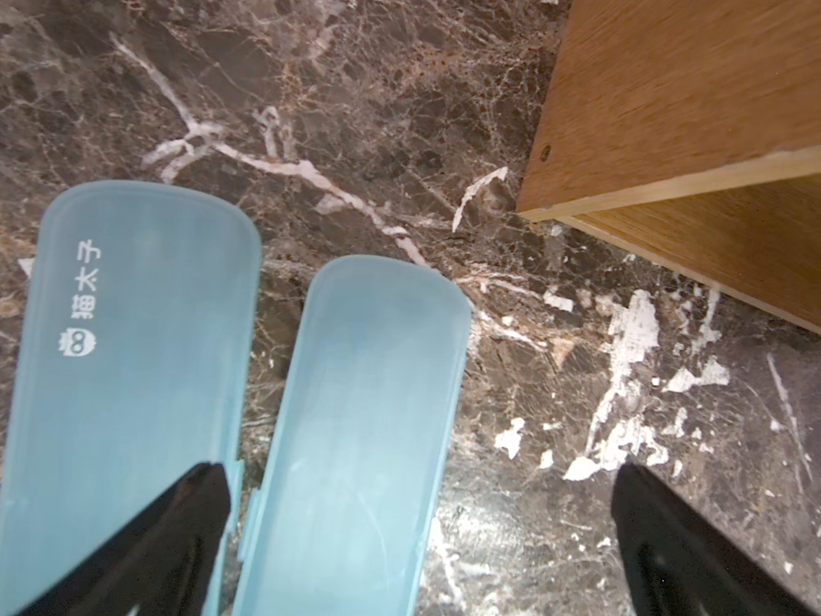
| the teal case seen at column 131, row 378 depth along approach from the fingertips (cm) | 5.3 |
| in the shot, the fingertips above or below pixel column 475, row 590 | above |
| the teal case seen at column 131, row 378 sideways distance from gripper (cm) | 10.5 to the left |
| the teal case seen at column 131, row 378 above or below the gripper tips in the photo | above |
